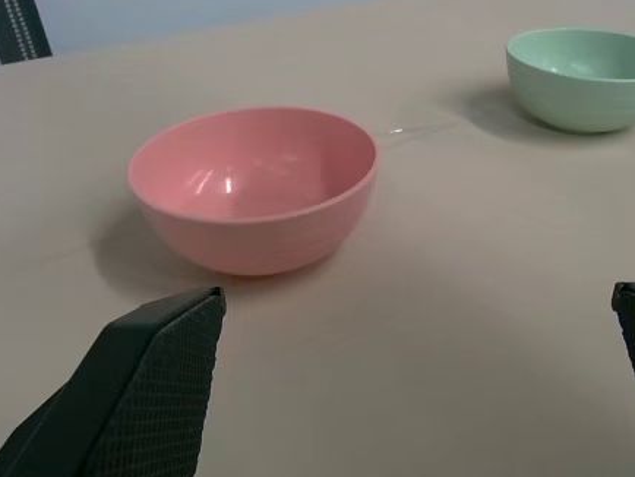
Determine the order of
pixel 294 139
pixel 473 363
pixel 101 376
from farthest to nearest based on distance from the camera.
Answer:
1. pixel 294 139
2. pixel 473 363
3. pixel 101 376

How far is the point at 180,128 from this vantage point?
33.3 cm

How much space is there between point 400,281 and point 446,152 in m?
0.15

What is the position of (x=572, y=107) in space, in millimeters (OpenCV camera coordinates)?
(180, -93, 394)

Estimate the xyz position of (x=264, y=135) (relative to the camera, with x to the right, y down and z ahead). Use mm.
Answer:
(-31, -62, 353)

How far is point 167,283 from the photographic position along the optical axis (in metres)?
0.30

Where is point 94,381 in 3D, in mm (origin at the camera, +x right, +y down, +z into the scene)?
(-25, 16, 68)

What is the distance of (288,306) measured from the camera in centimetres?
28.3

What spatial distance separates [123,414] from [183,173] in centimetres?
28.8

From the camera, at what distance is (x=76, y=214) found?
1.206 ft

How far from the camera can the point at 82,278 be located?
316 millimetres

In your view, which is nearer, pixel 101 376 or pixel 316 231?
pixel 101 376

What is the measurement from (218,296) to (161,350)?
29 mm

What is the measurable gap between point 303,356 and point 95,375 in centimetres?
19.2

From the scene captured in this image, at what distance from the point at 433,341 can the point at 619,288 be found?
163 millimetres

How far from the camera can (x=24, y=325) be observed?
292mm

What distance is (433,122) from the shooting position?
453 millimetres

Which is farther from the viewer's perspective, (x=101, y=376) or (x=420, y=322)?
(x=420, y=322)

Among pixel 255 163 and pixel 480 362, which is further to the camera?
pixel 255 163

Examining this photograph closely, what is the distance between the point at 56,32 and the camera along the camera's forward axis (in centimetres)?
85.3

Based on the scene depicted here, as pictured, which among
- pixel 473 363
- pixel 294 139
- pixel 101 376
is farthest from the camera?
pixel 294 139

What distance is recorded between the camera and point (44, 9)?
833 mm

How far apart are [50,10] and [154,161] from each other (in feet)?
2.13
